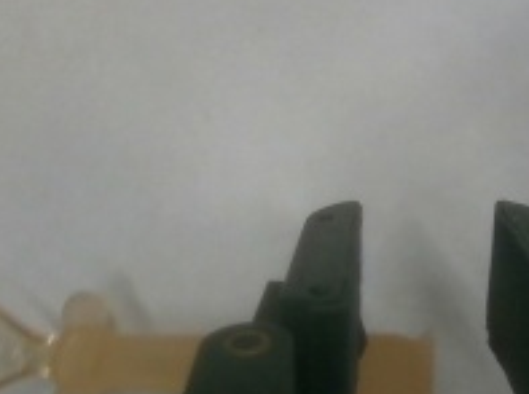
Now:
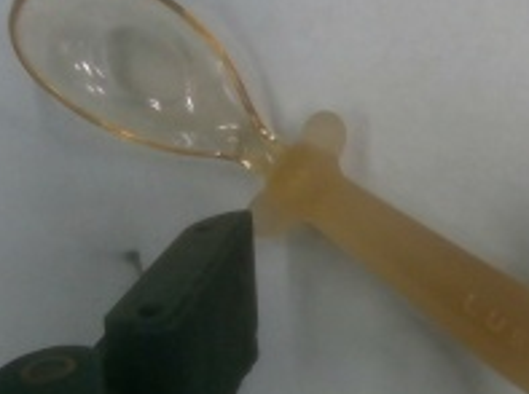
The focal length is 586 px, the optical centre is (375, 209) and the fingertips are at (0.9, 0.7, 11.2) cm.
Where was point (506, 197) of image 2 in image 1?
[274, 270]
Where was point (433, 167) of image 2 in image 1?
[200, 283]
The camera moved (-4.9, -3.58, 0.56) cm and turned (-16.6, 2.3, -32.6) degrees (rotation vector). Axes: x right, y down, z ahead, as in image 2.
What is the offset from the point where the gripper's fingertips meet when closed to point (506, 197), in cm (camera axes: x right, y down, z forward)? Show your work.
In image 1: (274, 270)
Lens distortion: small
Corrected for the turn = (274, 270) rotated by (16.6, -2.3, 32.6) degrees = (279, 34)
Disparity in x = 279 - 506 = -227 px
Pixels from centre = 279 - 375 = -96 px
Depth = (focal length * move right - pixels from centre * move ahead) / disparity = (586 * (-4.9) - (-96) * 0.56) / (-227) = (-2871.4 - (-53.76)) / (-227) = -2817.64 / (-227) = 12.4 cm
Right of the camera = (x - centre x) * depth / focal length = (506 - 375) * 12.4 / 586 = 2.8 cm
Down from the camera = (y - centre y) * depth / focal length = (197 - 209) * 12.4 / 586 = -0.3 cm
Offset = (right, down, depth) - fingertips = (2.8, -0.3, 12.4) - (0.9, 0.7, 11.2) = (1.9, -1.0, 1.2) cm
Would closing now pinch that exact spot? maybe
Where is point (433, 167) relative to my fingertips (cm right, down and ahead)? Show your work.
In image 1: (200, 283)
Lens distortion: small
Corrected for the turn = (200, 283) rotated by (16.6, -2.3, 32.6) degrees = (205, 3)
Disparity in x = 205 - 433 = -228 px
Pixels from centre = 205 - 375 = -170 px
Depth = (focal length * move right - pixels from centre * move ahead) / disparity = (586 * (-4.9) - (-170) * 0.56) / (-228) = (-2871.4 - (-95.2)) / (-228) = -2776.2 / (-228) = 12.2 cm
Right of the camera = (x - centre x) * depth / focal length = (433 - 375) * 12.2 / 586 = 1.2 cm
Down from the camera = (y - centre y) * depth / focal length = (167 - 209) * 12.2 / 586 = -0.9 cm
Offset = (right, down, depth) - fingertips = (1.2, -0.9, 12.2) - (0.9, 0.7, 11.2) = (0.3, -1.6, 1.0) cm
Would closing now pinch that exact spot? maybe
